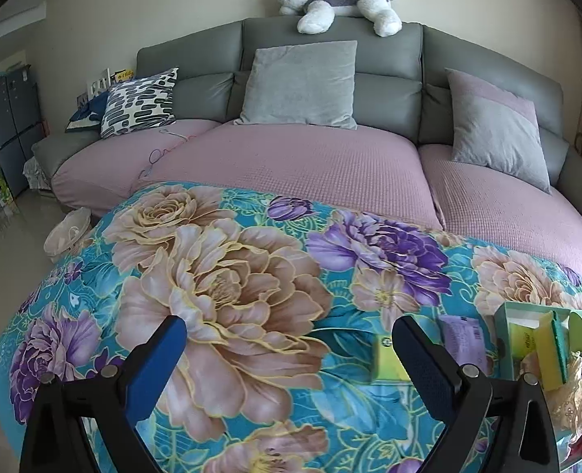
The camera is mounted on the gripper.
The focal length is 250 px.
[request] Range to point 147,389 in m? Number only.
[reply] 0.065
[request] Who's farther from the camera here, point 355,316 or point 235,179?
[reply] point 235,179
[request] What depth does the camera see point 212,335 at in m? Number only.
[reply] 0.239
[request] what depth is point 213,324 at
Report lengths in m. Number only.
[reply] 0.247
[request] camera to point 390,90 distance pls
Report lengths in m. Number only.
[reply] 0.752
[request] Camera distance of point 301,86 in m? Number only.
[reply] 0.720
